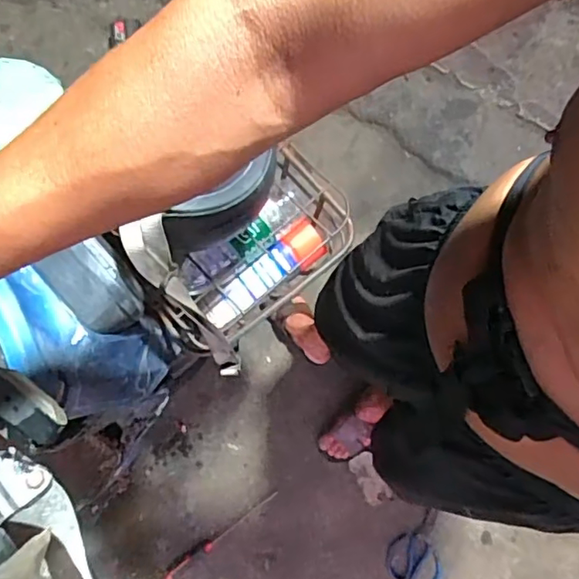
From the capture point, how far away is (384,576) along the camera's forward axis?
1279 mm

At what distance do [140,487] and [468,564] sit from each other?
0.757 meters

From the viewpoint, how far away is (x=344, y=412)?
129.6cm

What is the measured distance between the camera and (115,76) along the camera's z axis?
244 mm

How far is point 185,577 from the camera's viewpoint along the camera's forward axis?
122.9cm

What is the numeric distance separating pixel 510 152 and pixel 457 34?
1298 mm

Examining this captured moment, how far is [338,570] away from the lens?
128.2 cm

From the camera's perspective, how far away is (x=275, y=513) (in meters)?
1.274

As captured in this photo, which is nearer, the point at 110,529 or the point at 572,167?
the point at 572,167

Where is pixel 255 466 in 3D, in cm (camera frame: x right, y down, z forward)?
(-8.0, 40.7, 129.4)

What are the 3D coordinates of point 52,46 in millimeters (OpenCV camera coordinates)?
(-625, -639, 1423)

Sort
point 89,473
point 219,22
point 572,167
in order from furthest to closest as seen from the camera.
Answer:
1. point 89,473
2. point 572,167
3. point 219,22

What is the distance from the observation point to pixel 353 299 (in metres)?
0.723

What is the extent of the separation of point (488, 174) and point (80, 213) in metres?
1.348

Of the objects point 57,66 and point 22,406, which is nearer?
point 22,406

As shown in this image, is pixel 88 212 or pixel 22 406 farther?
pixel 22 406

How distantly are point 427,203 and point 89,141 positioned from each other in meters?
0.417

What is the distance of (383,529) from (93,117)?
1.250 m

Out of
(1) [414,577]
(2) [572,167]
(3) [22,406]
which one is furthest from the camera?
(1) [414,577]

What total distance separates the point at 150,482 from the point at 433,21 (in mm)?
1245

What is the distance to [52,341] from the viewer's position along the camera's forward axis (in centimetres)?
51.1

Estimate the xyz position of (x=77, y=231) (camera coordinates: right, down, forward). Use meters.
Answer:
(-0.105, -0.029, 0.271)

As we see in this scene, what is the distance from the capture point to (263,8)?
232mm
